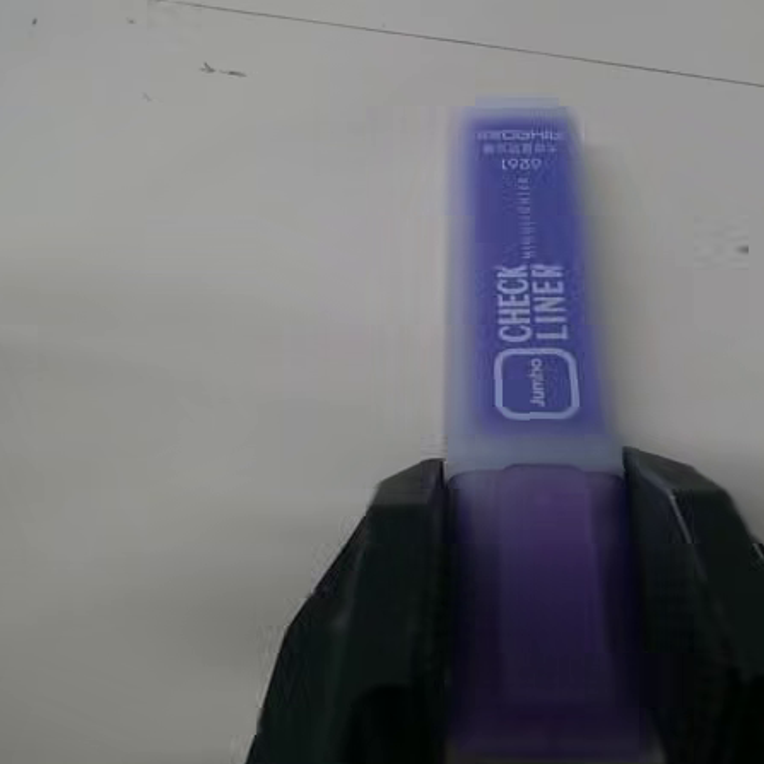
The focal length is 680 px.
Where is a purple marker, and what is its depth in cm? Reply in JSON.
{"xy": [546, 662], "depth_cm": 7.5}
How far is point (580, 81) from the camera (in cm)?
16.8
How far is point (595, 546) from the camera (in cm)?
8.2
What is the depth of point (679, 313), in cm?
12.5
